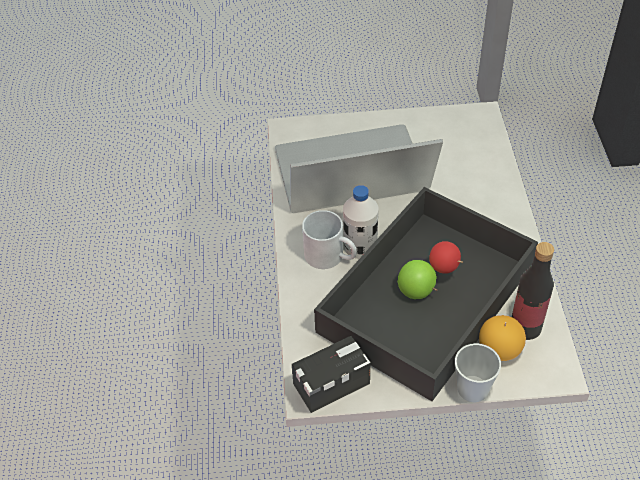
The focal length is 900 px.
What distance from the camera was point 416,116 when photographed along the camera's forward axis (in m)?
2.108

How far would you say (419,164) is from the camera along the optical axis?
6.034 feet

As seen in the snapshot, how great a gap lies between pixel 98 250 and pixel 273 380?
753mm

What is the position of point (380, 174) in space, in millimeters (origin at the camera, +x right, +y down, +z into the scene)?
(123, -134, 1843)

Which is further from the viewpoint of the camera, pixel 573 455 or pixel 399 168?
pixel 573 455

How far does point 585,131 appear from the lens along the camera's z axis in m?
3.160

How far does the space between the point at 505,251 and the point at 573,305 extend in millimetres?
953

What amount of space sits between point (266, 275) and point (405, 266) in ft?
3.627

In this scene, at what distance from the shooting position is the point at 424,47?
3.491 m

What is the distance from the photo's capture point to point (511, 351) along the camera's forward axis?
1618mm

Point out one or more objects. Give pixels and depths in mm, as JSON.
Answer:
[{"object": "laptop", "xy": [357, 168], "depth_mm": 1801}]

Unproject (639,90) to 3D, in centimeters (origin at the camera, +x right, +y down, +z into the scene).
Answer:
(98.5, -46.1, 278.6)

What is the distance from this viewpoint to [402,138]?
2044mm

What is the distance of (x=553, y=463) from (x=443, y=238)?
842mm

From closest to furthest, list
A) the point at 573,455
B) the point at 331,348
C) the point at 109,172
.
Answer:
the point at 331,348, the point at 573,455, the point at 109,172

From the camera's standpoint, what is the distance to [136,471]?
93.35 inches

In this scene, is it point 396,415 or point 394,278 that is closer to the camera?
point 396,415

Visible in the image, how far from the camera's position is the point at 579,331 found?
2617 mm
